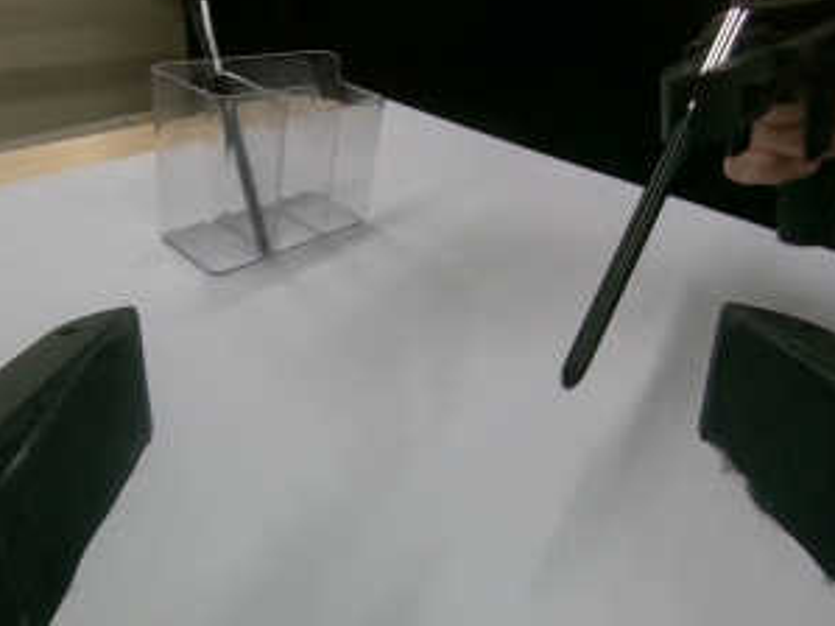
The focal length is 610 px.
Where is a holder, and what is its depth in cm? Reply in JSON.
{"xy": [294, 152], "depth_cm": 33.2}
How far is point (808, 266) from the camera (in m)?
0.46
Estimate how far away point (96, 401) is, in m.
0.08
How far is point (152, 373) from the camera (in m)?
0.27
